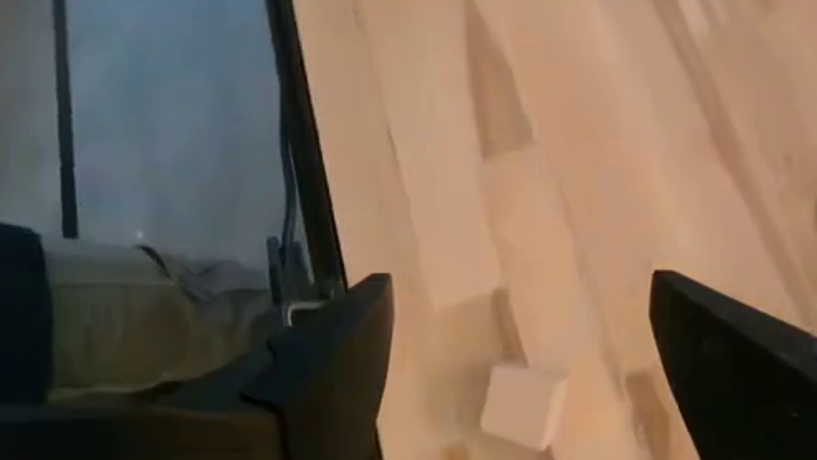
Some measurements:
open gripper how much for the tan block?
To fit around the tan block, the fingers should spread 3.9 cm.
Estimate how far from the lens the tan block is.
Relative to the camera, the tan block sits at a depth of 26.7 cm.
